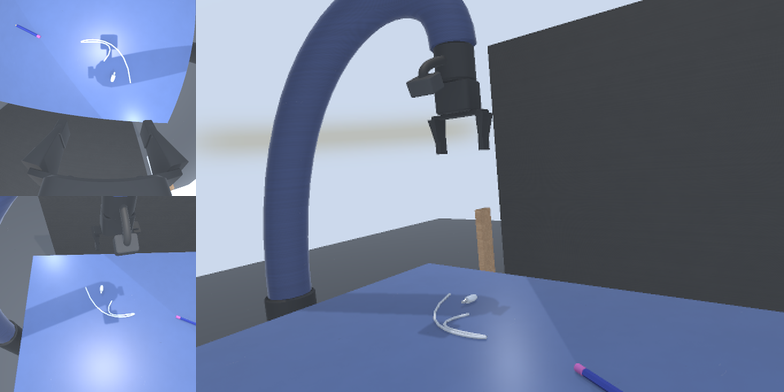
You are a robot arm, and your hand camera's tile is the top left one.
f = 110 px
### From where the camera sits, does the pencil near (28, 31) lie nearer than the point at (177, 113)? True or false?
True

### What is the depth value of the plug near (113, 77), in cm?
34 cm

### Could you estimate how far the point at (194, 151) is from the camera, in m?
1.65 m

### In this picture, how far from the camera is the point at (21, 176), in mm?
412 mm

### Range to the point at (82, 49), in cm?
32 cm

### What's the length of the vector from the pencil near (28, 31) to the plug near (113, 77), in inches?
13 in

